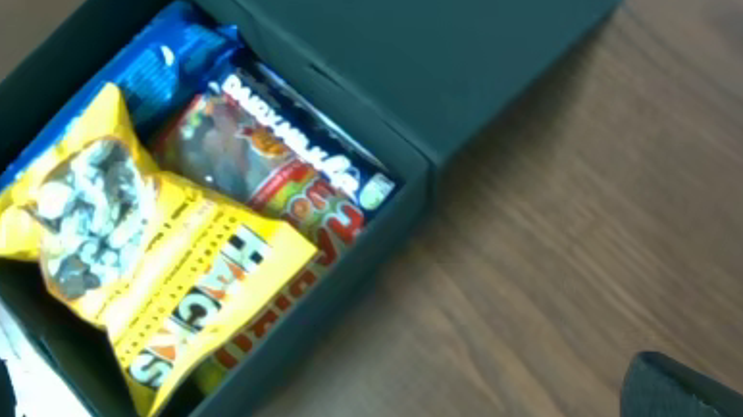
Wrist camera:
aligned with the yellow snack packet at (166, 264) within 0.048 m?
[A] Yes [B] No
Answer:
[B] No
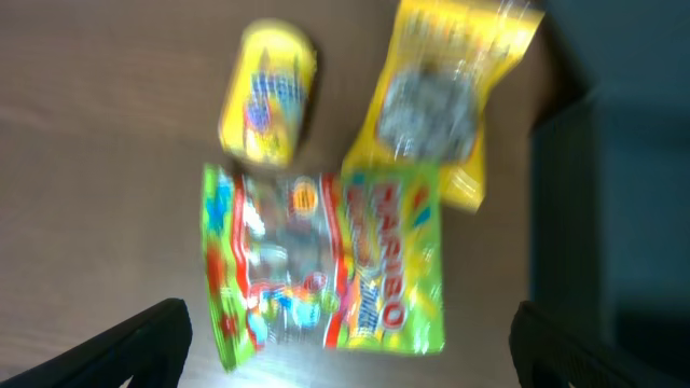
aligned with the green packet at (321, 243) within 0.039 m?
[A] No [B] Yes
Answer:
[A] No
